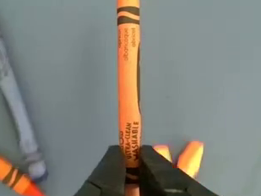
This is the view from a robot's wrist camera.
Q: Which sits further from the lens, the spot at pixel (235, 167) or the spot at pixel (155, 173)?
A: The spot at pixel (235, 167)
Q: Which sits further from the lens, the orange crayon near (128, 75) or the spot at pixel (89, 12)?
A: The spot at pixel (89, 12)
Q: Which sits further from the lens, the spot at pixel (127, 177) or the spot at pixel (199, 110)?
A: The spot at pixel (199, 110)
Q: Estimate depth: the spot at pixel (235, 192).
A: 6.8 inches
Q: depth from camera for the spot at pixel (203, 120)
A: 6.4 inches
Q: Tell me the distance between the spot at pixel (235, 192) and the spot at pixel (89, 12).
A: 5.4 inches
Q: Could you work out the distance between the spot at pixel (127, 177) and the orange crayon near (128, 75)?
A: 1.4 inches
